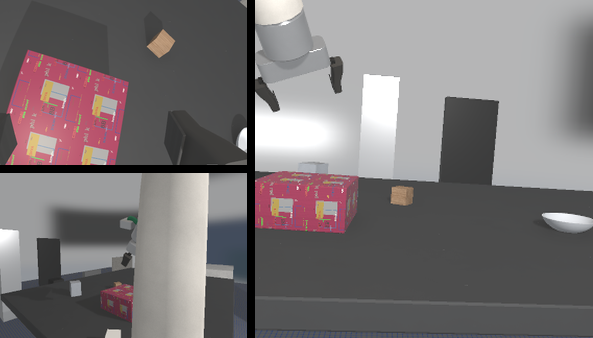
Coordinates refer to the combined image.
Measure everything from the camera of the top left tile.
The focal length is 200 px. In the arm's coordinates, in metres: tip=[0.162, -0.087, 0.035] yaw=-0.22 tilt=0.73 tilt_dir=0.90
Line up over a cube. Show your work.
Cube: pixel (161, 43)
Going straight down, the gripper lands at: (56, 139)
Error right in the image ≈ 0.176 m
Error up in the image ≈ 0.163 m
Image right, in the arm's axes = (cos(yaw), sin(yaw)) = (cos(-0.22), sin(-0.22)) = (0.976, -0.218)
Image up, in the arm's axes = (-sin(yaw), cos(yaw)) = (0.218, 0.976)
Move = error right × image right + error up × image up = 0.176 × (0.976, -0.218) + 0.163 × (0.218, 0.976) = (0.207, 0.121) m
New position = tip + move = (0.162, -0.087) + (0.207, 0.121) = (0.369, 0.034) m
Length of the move = √(0.207² + 0.121²) = 0.240 m
Lined up before moving (within 0.02 m)? 0.240 ≥ 0.02, so no
